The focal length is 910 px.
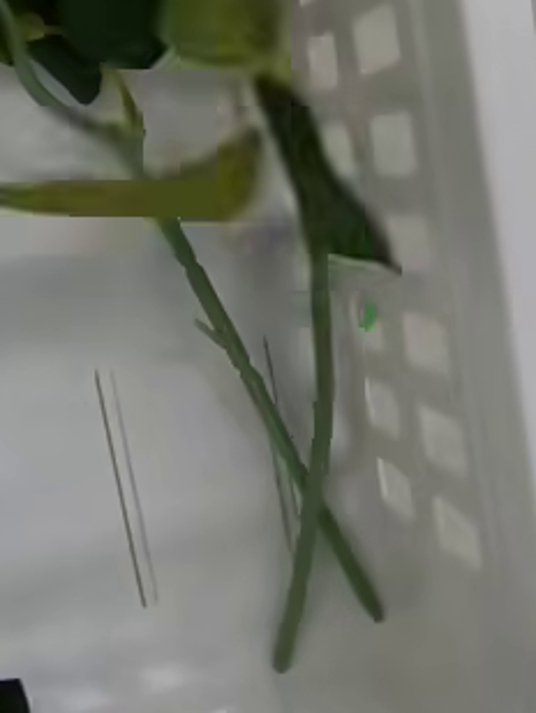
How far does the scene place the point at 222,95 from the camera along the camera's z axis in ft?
0.849

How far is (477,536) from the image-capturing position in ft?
0.732

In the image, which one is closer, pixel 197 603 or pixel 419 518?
pixel 419 518

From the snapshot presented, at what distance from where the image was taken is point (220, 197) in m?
0.260

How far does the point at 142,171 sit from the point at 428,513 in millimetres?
125

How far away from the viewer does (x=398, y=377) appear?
24.8 centimetres

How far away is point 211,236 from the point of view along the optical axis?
265 mm

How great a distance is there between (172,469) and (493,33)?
16.1 cm

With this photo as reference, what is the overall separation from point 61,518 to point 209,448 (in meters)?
0.047

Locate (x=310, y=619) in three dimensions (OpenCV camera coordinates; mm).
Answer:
(14, 81, 293)

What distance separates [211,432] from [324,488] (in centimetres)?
3.9

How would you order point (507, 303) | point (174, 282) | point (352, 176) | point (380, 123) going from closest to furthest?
point (507, 303) → point (380, 123) → point (352, 176) → point (174, 282)

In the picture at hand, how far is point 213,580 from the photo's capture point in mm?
286

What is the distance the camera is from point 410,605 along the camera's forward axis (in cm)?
28.0

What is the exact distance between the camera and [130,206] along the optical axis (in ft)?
0.837

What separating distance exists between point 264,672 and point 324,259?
0.427ft

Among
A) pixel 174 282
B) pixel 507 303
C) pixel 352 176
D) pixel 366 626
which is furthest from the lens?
pixel 366 626

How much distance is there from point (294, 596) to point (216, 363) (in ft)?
0.251

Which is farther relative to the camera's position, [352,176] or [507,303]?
[352,176]

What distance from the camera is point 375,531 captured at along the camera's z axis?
0.285m

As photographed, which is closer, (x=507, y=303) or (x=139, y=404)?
(x=507, y=303)

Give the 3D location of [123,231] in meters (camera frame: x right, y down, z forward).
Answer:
(-0.041, -0.036, 0.261)

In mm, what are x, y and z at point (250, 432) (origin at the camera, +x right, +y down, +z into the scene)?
(-5, 22, 279)
